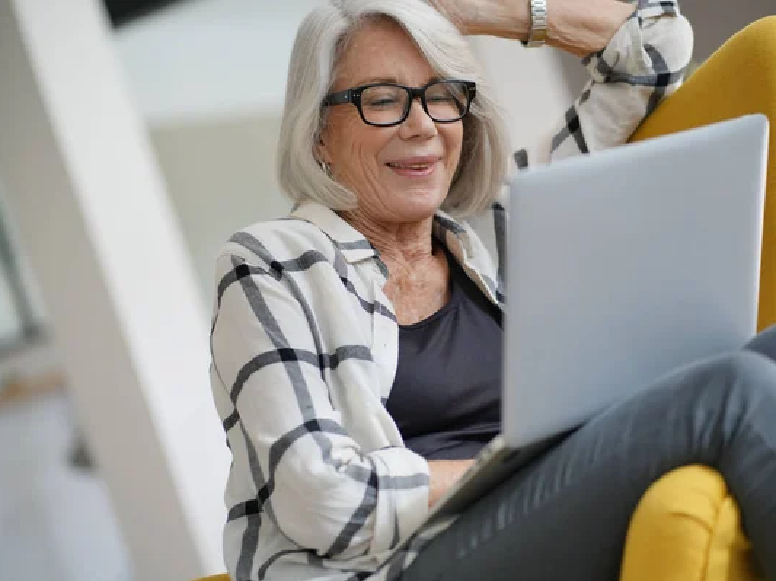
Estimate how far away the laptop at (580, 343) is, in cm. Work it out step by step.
Edge pixels: (762, 115), (415, 538)
Physical size ≈ 37.7 cm
Apparent size = sqrt((762 - 415)^2 + (538 - 115)^2) = 547 px
Focal length ≈ 2560 px
Distance = focal length * physical size / apparent size = 2560 * 37.7 / 547 = 176.4 cm
